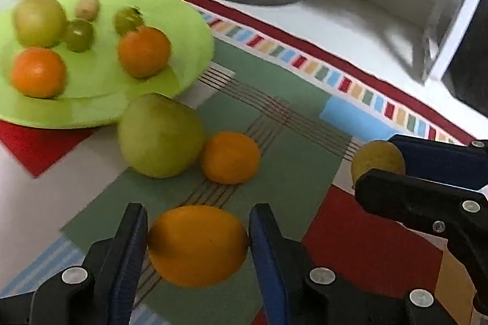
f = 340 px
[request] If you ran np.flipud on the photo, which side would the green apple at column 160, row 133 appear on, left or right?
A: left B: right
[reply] A
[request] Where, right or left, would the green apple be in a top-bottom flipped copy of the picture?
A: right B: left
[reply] B
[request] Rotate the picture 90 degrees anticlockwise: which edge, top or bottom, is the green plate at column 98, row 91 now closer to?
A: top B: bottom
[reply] B
